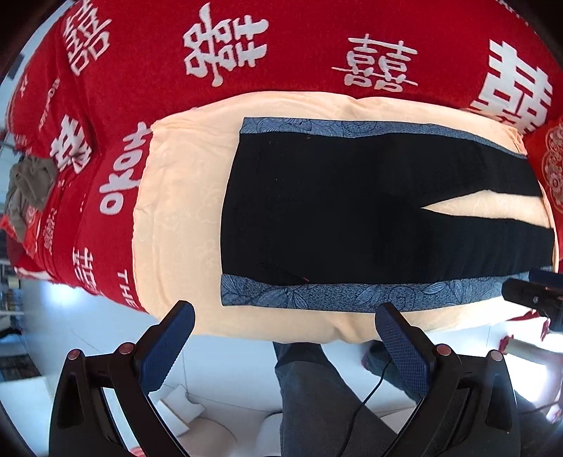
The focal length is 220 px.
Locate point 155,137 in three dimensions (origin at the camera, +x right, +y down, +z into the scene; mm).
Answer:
(-337, -270, 454)

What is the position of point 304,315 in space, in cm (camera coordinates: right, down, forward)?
(3.5, 12.3, 33.8)

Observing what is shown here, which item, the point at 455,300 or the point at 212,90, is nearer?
the point at 455,300

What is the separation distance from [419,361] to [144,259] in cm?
46.0

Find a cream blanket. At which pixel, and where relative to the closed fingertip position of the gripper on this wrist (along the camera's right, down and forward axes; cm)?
[183, 210], offset (-18.9, -9.0, 25.1)

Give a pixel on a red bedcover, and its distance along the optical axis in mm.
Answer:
[281, 52], 322 mm

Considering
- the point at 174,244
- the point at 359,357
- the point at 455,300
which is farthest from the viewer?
the point at 359,357

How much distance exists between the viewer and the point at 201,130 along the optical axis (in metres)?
0.430

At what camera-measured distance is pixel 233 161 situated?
37.8 cm

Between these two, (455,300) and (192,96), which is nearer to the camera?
(455,300)

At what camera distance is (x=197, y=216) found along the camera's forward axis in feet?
1.232

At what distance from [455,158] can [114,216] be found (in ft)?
2.590

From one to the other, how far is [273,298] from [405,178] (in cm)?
30.2

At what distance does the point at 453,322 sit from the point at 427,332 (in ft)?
0.194

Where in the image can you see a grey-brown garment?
[27,190]

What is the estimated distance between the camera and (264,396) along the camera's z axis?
0.801m

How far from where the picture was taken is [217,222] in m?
0.369

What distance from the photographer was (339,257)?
320 mm

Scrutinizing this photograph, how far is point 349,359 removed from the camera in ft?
2.587

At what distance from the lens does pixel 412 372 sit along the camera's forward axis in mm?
64
